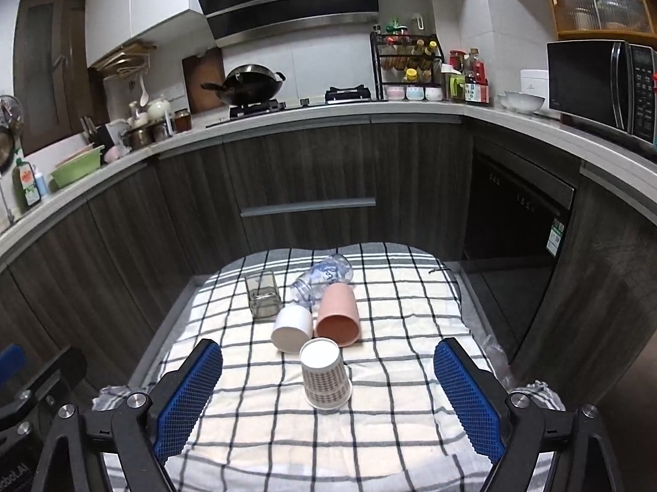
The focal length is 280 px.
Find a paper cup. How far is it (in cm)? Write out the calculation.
Position in the image: (294, 324)
Edge pixels: (286, 353), (299, 305)
Size in the image = sqrt((299 - 286)^2 + (353 - 305)^2) = 50 px
Physical size: about 8.5 cm
Distance from the camera = focal length * physical size / size in the image = 280 * 8.5 / 50 = 47.6 cm
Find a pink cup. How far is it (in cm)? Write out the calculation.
Position in the image: (337, 324)
Edge pixels: (318, 311), (359, 317)
Size in the image = sqrt((359 - 318)^2 + (317 - 311)^2) = 41 px
Physical size: about 6.7 cm
Distance from the camera = focal length * physical size / size in the image = 280 * 6.7 / 41 = 45.8 cm
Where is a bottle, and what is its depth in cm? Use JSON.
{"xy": [332, 270], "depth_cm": 55.5}
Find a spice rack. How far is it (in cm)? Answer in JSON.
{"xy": [378, 40], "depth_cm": 106.2}
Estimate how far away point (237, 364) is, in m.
0.46
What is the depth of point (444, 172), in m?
1.03
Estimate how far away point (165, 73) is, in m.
1.25
